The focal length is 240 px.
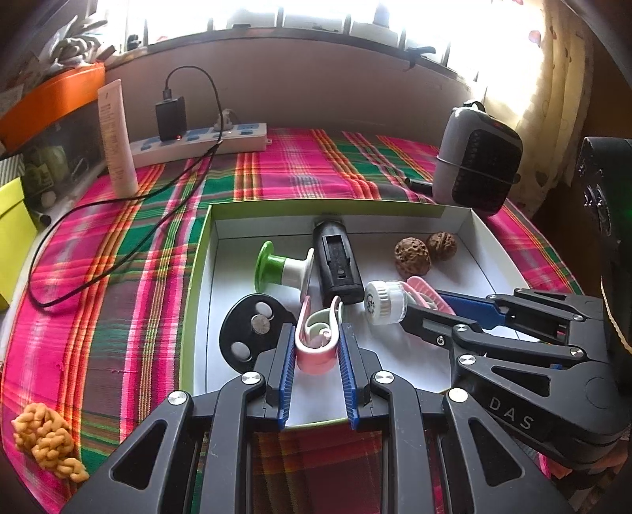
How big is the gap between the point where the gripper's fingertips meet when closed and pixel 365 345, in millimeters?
33

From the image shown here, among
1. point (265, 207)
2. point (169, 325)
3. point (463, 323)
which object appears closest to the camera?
point (463, 323)

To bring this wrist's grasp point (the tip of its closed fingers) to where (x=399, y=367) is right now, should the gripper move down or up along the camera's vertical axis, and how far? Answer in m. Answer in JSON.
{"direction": "down", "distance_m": 0.024}

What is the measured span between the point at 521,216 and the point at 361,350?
0.437m

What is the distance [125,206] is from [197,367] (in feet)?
0.731

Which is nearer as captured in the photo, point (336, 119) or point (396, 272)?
point (396, 272)

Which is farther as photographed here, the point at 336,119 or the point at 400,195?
the point at 336,119

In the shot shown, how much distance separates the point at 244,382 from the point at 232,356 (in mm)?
35

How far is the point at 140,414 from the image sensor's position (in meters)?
0.091

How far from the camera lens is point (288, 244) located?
0.186 metres

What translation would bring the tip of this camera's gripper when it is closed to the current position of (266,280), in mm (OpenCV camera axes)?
(-29, -28, 9)

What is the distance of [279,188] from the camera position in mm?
243

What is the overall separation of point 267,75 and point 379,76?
0.782ft

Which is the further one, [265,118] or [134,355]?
[265,118]

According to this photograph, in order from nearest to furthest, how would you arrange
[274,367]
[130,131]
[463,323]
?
[274,367]
[463,323]
[130,131]

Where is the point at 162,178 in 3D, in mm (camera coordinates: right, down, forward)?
(-198, -116, 253)

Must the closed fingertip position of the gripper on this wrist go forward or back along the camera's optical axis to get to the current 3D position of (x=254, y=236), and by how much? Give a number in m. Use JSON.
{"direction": "forward", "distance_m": 0.055}

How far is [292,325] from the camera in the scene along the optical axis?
0.380ft

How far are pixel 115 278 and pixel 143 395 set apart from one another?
10.2 centimetres

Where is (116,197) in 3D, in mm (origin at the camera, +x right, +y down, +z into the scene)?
(-244, -87, 214)

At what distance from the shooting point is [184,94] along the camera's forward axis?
331 millimetres

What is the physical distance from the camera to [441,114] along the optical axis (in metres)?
0.475

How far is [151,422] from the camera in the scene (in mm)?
50

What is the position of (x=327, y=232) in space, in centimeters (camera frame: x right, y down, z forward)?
(0.8, -2.6, 16.9)

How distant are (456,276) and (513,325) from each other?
8.1cm

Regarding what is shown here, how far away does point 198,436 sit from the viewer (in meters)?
0.061

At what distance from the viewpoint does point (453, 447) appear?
47mm
